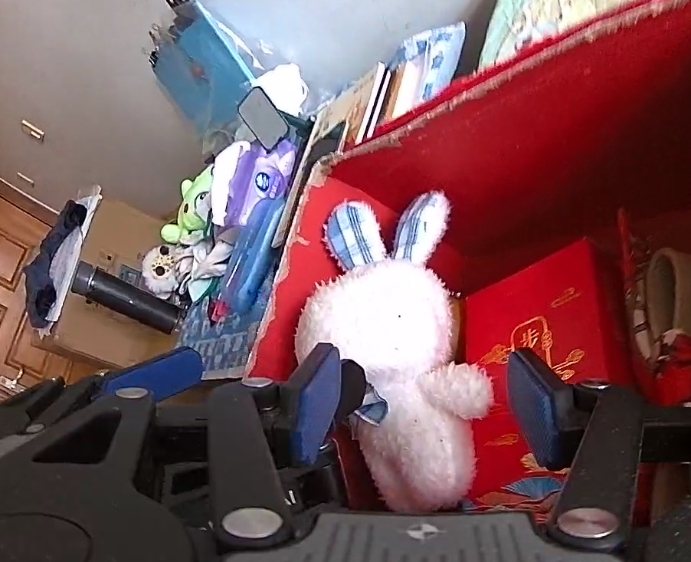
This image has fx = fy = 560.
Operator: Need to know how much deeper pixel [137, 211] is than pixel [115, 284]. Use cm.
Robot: 27.6cm.
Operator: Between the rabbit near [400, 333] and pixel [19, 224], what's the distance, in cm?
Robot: 256.7cm.
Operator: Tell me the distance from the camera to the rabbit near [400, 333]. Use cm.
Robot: 24.0cm.
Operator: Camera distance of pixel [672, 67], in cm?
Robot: 17.4cm.
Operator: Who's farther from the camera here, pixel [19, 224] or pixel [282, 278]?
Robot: Pixel [19, 224].
